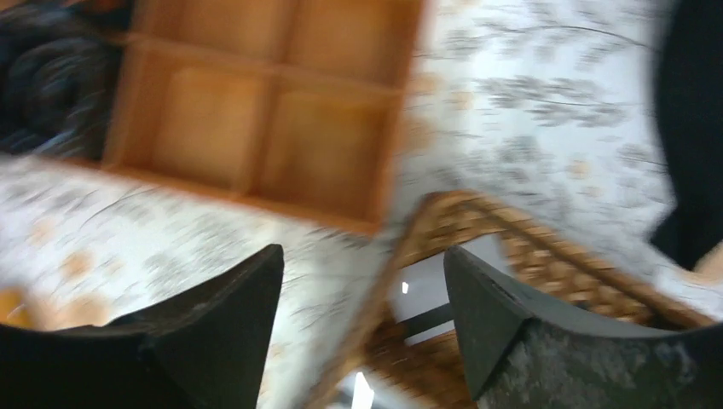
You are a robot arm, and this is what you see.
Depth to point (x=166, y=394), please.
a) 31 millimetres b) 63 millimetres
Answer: b
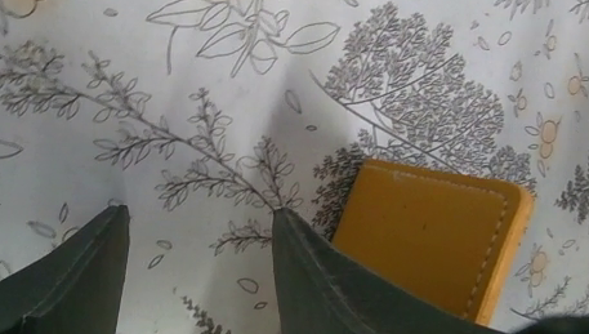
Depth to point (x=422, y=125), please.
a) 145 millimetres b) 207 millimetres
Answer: b
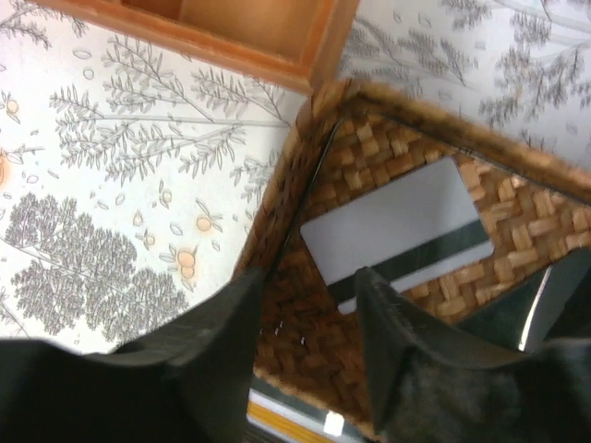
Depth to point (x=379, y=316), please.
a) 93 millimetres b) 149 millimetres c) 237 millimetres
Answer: a
